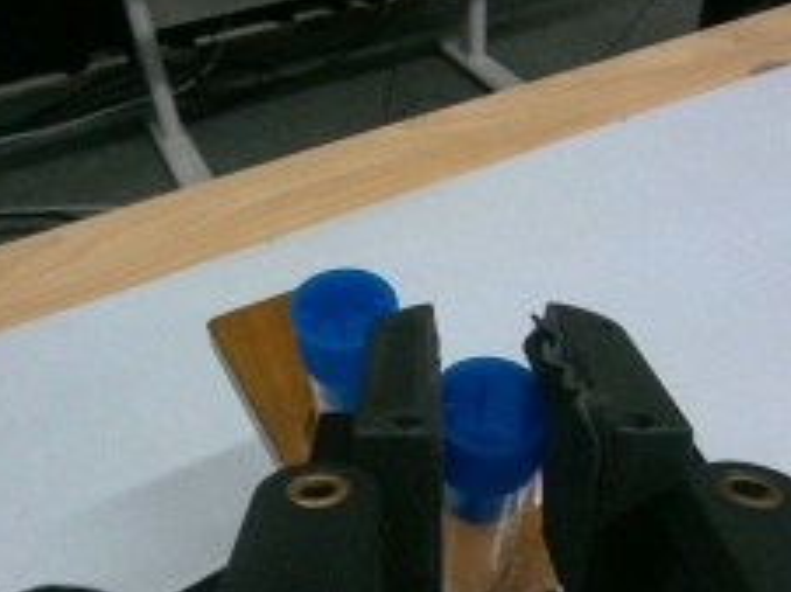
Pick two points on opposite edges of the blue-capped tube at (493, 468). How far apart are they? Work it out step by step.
Actual size ≈ 3.1 cm
Edges: (493, 359), (493, 586)
Size in the image = 586 - 359 = 227 px
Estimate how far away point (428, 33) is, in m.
2.026
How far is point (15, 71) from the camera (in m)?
1.860
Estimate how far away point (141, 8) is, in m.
1.437
